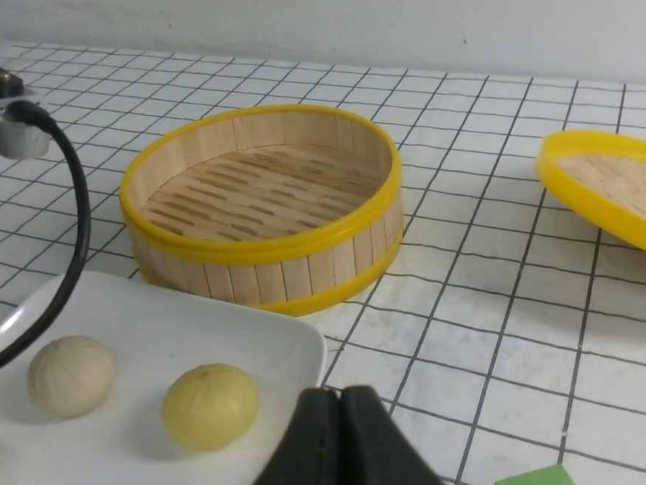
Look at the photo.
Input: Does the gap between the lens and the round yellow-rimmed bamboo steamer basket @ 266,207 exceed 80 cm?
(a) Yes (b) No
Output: b
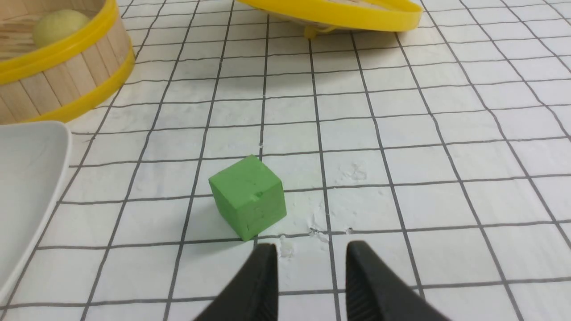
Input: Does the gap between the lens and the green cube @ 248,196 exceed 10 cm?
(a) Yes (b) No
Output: a
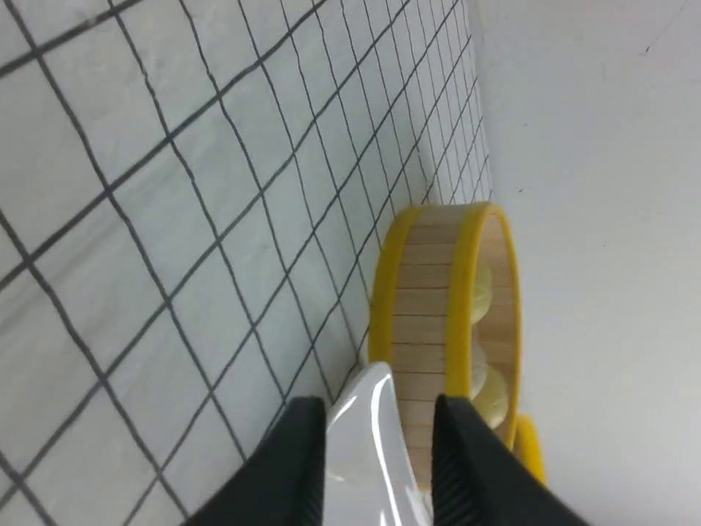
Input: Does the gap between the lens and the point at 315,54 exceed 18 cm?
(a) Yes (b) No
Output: a
